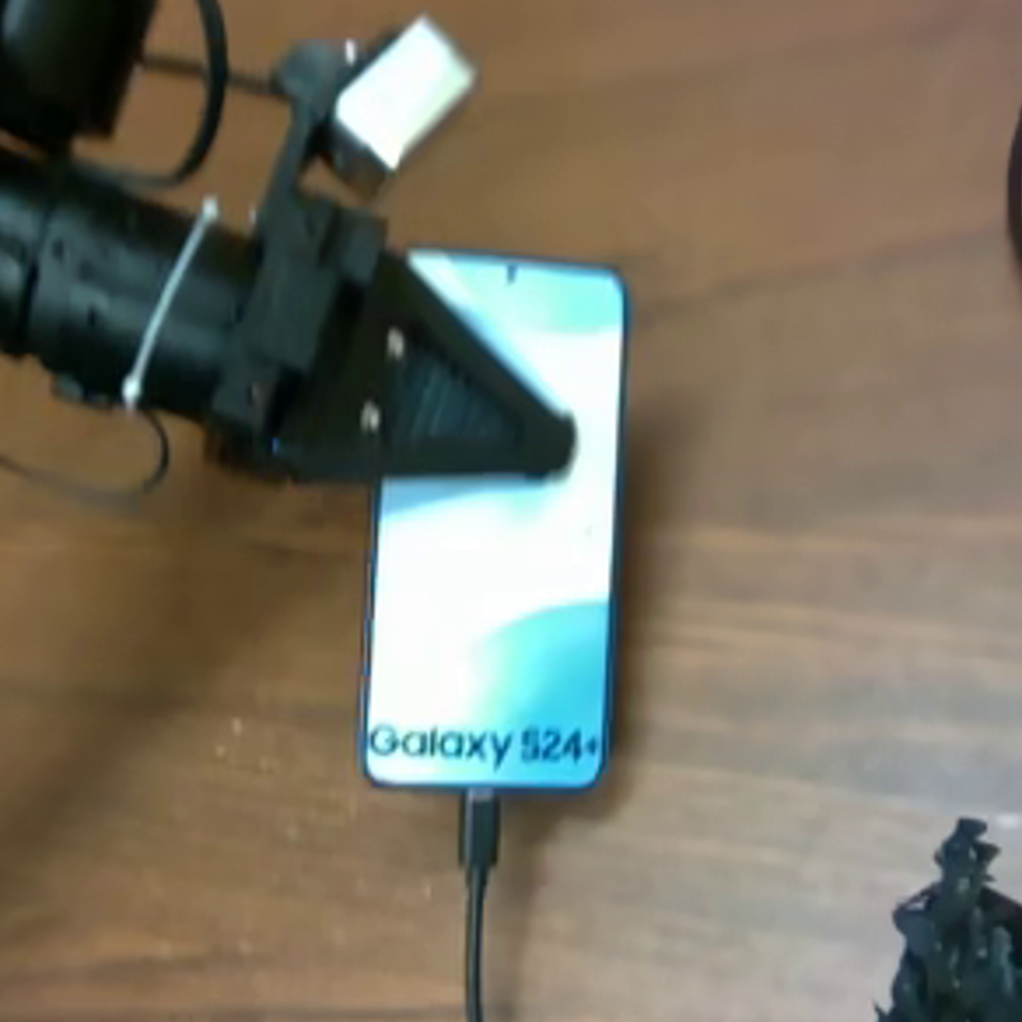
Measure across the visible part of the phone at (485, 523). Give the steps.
Real size ≈ 7.1 cm
Edge pixels: (376, 516), (616, 532)
Size in pixels = sqrt((616 - 376)^2 + (532 - 516)^2) = 241 px
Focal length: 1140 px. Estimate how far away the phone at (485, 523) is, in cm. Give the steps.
Distance from the camera = focal length * real size / size in pixels = 1140 * 7.1 / 241 = 33.6 cm
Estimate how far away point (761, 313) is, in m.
0.418
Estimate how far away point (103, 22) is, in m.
0.289
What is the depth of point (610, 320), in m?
0.305
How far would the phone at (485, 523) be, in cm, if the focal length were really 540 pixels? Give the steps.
Distance from the camera = focal length * real size / size in pixels = 540 * 7.1 / 241 = 15.9 cm
